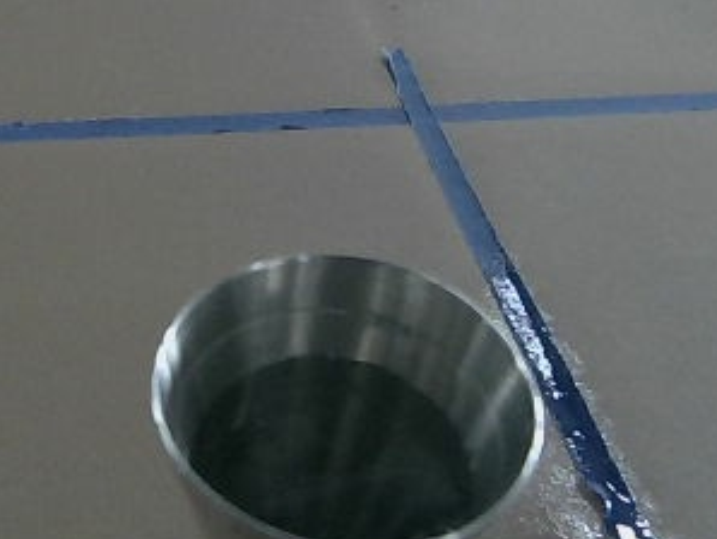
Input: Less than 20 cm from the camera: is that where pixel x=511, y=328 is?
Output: no
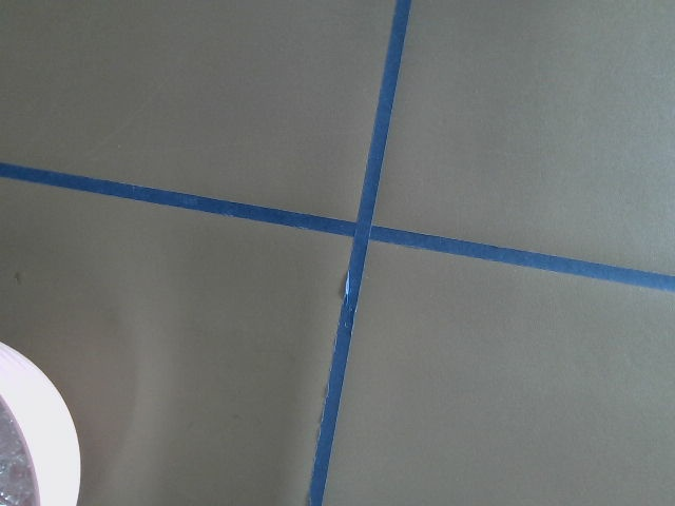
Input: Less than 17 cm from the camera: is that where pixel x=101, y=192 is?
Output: no
